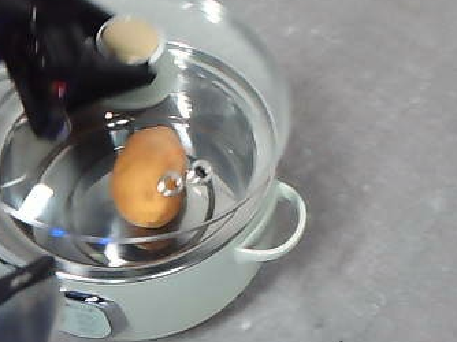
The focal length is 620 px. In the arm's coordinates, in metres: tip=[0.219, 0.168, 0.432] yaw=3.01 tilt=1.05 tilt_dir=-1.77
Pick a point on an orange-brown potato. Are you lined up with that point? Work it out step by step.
Orange-brown potato: pixel (152, 153)
Where the gripper would land if lowered straight down: below the image
Gap right in the image ≈ -0.070 m
Gap up in the image ≈ 0.257 m
Image right, in the arm's axes = (cos(yaw), sin(yaw)) = (cos(3.01), sin(3.01)) = (-0.991, 0.131)
Image up, in the arm's axes = (-sin(yaw), cos(yaw)) = (-0.131, -0.991)
Move = gap right × image right + gap up × image up = -0.070 × (-0.991, 0.131) + 0.257 × (-0.131, -0.991) = (0.036, -0.264) m
New position = tip + move = (0.219, 0.168) + (0.036, -0.264) = (0.255, -0.096) m
Distance to move = √(0.036² + (-0.264)²) = 0.266 m
Lined up (within 0.02 m)? 0.266 ≥ 0.02, so no
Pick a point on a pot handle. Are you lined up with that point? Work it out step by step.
Pot handle: pixel (286, 192)
Where the gripper would land if lowered straight down: below the image
Gap right in the image ≈ 0.041 m
Gap up in the image ≈ 0.222 m
Image right, in the arm's axes = (cos(yaw), sin(yaw)) = (cos(3.01), sin(3.01)) = (-0.991, 0.131)
Image up, in the arm's axes = (-sin(yaw), cos(yaw)) = (-0.131, -0.991)
Move = gap right × image right + gap up × image up = 0.041 × (-0.991, 0.131) + 0.222 × (-0.131, -0.991) = (-0.070, -0.215) m
New position = tip + move = (0.219, 0.168) + (-0.070, -0.215) = (0.149, -0.047) m
Distance to move = √((-0.070)² + (-0.215)²) = 0.226 m
Lined up (within 0.02 m)? 0.226 ≥ 0.02, so no
